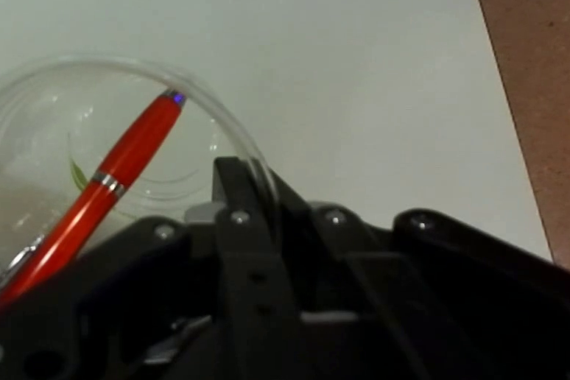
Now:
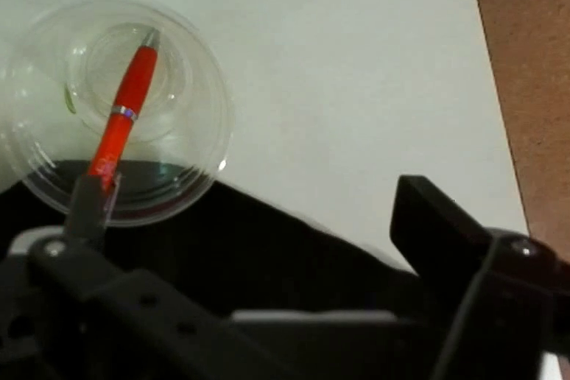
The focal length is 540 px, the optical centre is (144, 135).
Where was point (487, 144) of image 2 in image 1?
[521, 220]
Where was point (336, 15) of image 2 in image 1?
[384, 115]
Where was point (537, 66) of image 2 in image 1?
[553, 99]
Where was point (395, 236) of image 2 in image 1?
on the gripper
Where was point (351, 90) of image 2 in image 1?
[399, 177]
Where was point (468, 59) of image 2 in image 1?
[500, 149]
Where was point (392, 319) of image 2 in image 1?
on the gripper
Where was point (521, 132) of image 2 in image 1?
[541, 162]
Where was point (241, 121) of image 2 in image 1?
hidden
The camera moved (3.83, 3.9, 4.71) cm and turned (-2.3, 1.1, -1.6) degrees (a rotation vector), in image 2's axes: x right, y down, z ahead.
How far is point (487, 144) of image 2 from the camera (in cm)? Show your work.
Same point in image 1: (521, 220)
Lens distortion: small
Corrected for the turn = (521, 220) rotated by (2.3, -1.1, 1.6) degrees = (501, 207)
Shift in y = 207 - 144 = 63 px
Pixels from centre = 207 - 135 = 72 px
Depth = (focal length * move down - pixels from centre * move ahead) / shift = (540 * 3.9 - 72 * 4.71) / 63 = (2106 - 339.12) / 63 = 1766.88 / 63 = 28.0 cm
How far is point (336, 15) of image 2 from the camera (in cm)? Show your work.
Same point in image 1: (384, 115)
Lens distortion: small
Corrected for the turn = (384, 115) rotated by (2.3, -1.1, 1.6) degrees = (373, 100)
Shift in y = 100 - 15 = 85 px
Pixels from centre = 100 - 135 = -35 px
Depth = (focal length * move down - pixels from centre * move ahead) / shift = (540 * 3.9 - (-35) * 4.71) / 85 = (2106 - (-164.85)) / 85 = 2270.85 / 85 = 26.7 cm
